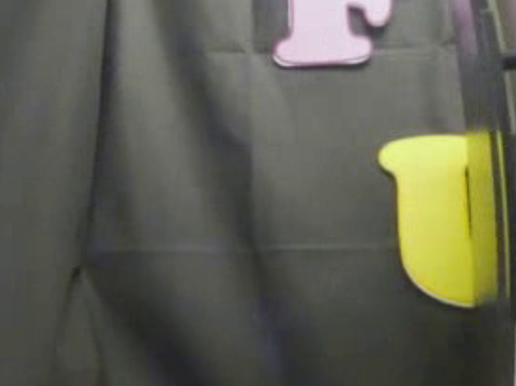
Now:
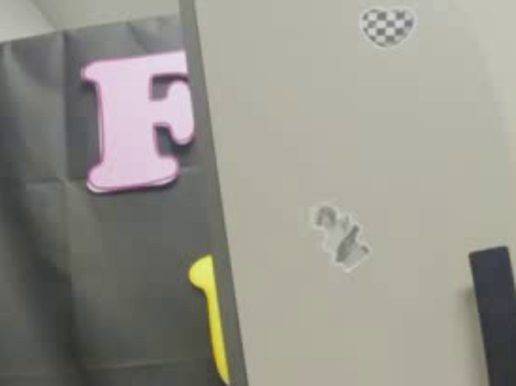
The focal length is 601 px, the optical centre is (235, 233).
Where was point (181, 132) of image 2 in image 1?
[376, 14]
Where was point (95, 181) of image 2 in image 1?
[282, 55]
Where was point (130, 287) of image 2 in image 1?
[314, 165]
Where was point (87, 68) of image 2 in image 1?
out of view
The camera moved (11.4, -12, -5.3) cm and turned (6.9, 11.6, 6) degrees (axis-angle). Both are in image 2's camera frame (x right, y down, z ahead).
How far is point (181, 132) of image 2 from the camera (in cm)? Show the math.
In image 1: (376, 14)
Lens distortion: too large to triangulate
Depth ≈ 119.4 cm
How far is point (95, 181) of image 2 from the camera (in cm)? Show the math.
In image 1: (282, 55)
Lens distortion: too large to triangulate
Depth ≈ 116.4 cm
